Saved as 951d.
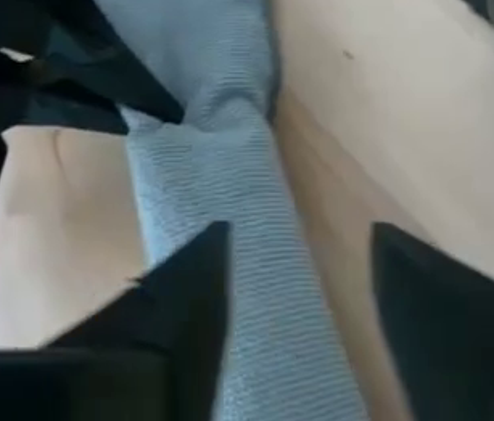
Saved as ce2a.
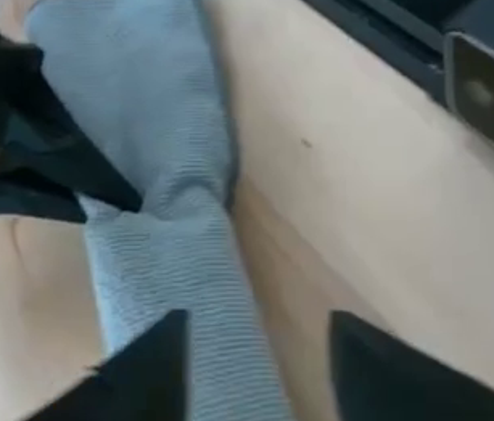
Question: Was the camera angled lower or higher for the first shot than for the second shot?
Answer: lower

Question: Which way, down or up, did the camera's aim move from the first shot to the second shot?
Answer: up

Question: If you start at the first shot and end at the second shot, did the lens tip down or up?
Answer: up

